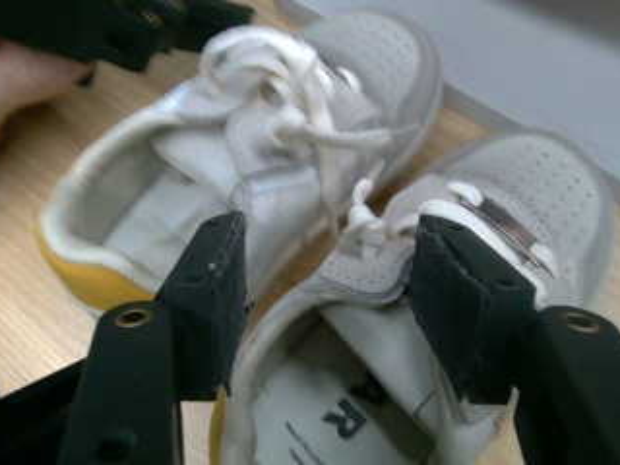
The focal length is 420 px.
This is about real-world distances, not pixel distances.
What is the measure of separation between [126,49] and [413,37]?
0.10 metres

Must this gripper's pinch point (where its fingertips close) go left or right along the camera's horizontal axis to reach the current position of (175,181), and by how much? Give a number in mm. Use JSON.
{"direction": "left", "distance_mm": 50}

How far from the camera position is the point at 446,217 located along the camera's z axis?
0.10 metres

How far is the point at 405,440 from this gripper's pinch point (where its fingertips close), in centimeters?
6.2

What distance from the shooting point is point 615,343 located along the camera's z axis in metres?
0.06

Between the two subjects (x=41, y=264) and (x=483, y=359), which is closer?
(x=483, y=359)

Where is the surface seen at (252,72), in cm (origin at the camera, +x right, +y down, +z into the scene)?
(-1.3, -3.7, 9.6)

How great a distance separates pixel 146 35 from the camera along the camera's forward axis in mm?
134

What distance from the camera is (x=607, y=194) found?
0.448 feet

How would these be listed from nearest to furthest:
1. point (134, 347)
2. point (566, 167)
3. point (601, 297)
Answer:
point (134, 347), point (566, 167), point (601, 297)

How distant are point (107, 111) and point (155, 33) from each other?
0.248 feet

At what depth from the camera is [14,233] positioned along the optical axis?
17.2 centimetres

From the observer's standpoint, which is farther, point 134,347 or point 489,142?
point 489,142

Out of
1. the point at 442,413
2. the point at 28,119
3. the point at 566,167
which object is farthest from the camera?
the point at 28,119

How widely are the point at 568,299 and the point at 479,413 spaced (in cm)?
4.3

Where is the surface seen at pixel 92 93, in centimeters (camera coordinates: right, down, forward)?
(-10.4, -6.6, 19.6)

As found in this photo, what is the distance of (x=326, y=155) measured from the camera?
10.1cm

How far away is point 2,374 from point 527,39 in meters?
0.26

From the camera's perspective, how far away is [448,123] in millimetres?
191

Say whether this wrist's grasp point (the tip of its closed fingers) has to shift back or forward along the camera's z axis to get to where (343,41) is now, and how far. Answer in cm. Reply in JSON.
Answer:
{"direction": "forward", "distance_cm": 3.3}

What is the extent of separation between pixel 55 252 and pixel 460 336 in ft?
0.31

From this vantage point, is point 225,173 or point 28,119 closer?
point 225,173

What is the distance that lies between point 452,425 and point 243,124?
0.263 ft

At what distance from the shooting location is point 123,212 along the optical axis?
13.4cm

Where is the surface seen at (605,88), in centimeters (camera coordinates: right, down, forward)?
(12.9, -6.3, 18.7)

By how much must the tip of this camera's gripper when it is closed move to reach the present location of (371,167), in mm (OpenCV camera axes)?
(13, -25, 9)

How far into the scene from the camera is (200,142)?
106 millimetres
